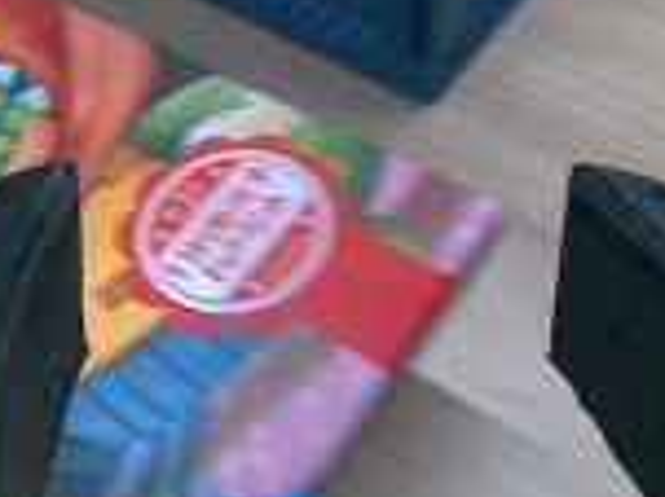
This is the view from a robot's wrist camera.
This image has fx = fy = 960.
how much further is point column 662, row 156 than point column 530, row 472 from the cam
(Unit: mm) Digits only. 35
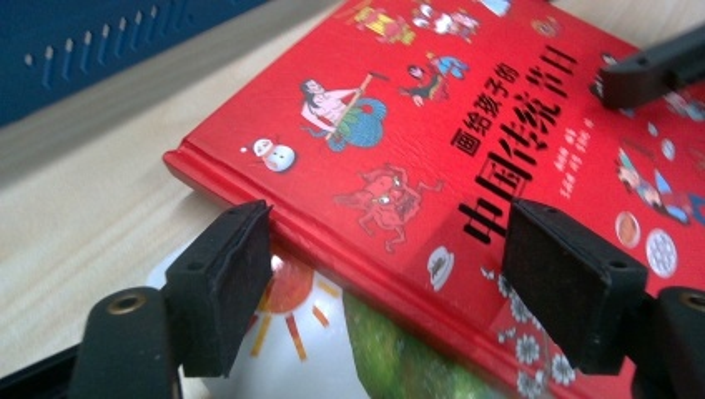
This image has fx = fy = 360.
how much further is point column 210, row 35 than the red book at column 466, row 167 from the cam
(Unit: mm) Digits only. 54
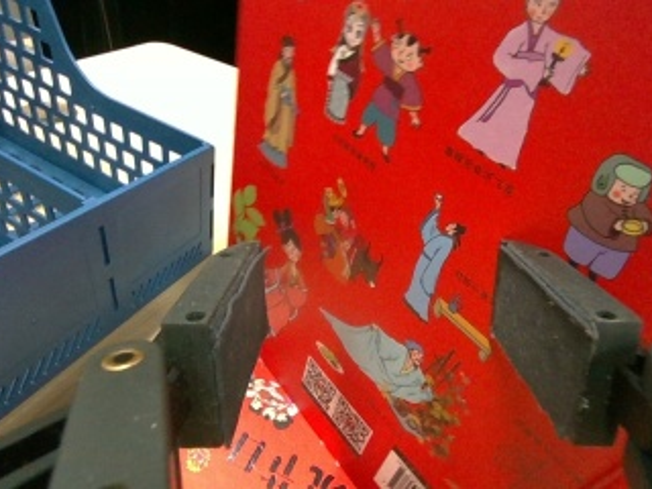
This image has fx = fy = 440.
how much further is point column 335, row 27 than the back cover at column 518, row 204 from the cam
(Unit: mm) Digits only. 39
